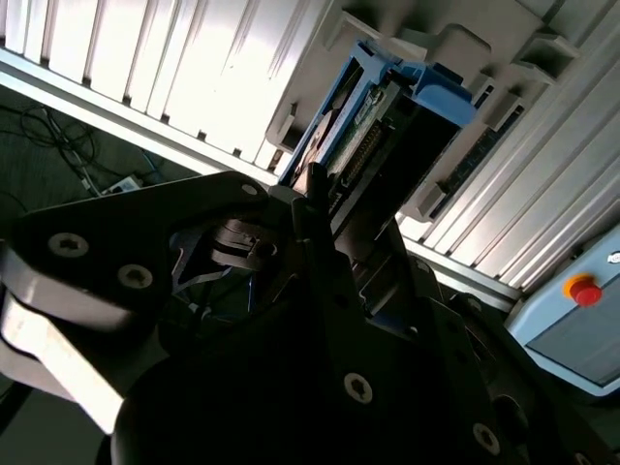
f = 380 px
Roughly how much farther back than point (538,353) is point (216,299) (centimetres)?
How much farther point (216,299) is than point (538,353) from the camera: 69.6 cm.
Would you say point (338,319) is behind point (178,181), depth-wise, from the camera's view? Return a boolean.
false
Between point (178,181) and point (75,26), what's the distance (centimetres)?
The direct distance between point (178,181) and point (75,26) works out to 35.0 cm.
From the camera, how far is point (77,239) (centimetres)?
In camera coordinates, point (77,239) has a depth of 7.2 cm.
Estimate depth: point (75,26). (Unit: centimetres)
The z-distance from the camera to point (75,26) is 34.7 cm.
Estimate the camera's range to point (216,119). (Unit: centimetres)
The distance from the camera to point (216,119) is 39.1 cm.
